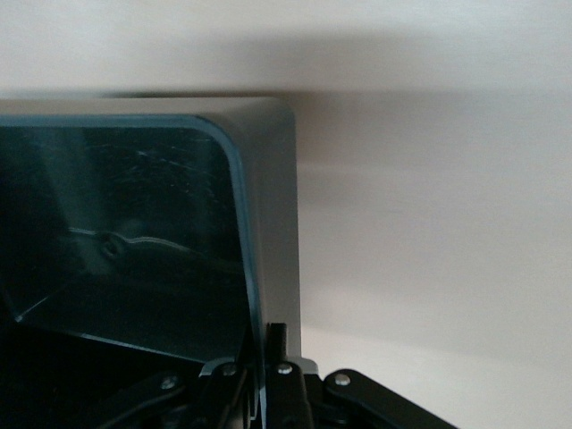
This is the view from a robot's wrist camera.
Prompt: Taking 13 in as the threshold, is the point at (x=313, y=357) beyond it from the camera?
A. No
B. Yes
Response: B

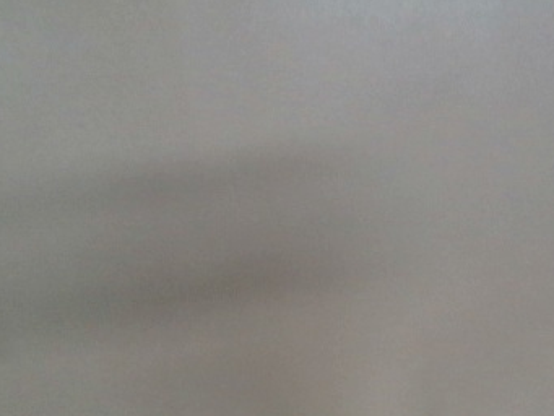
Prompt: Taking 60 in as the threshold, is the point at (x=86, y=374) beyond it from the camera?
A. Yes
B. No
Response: B

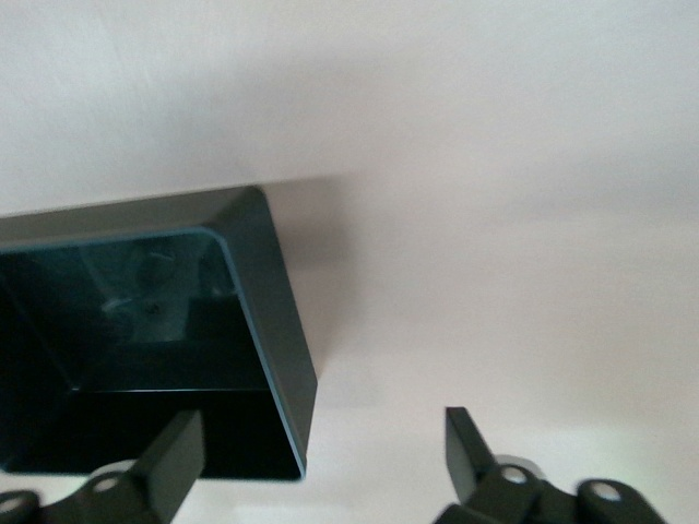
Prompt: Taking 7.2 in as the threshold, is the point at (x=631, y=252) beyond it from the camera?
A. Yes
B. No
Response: A

